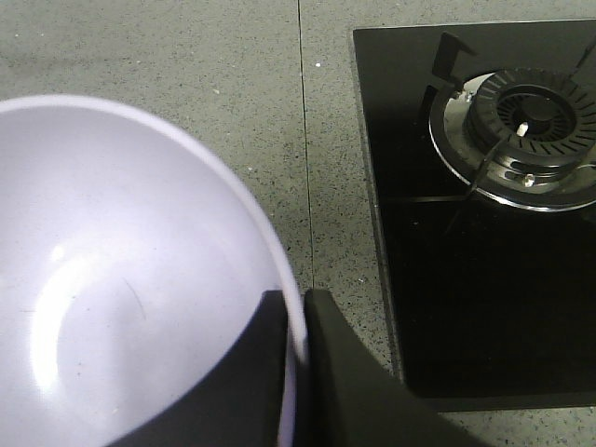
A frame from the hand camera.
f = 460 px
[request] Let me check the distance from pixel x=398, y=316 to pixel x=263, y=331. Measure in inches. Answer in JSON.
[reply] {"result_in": 10.2}
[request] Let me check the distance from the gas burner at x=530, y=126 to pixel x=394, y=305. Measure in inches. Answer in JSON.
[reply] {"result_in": 8.0}
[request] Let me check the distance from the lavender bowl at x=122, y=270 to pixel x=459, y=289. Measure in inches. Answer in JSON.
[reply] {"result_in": 10.4}
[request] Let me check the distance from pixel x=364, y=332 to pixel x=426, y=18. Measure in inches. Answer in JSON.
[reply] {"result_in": 15.5}
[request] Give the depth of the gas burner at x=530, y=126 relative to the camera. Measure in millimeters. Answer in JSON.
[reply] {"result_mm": 403}
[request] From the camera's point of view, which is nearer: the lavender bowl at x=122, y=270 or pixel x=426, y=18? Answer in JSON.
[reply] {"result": "lavender bowl at x=122, y=270"}
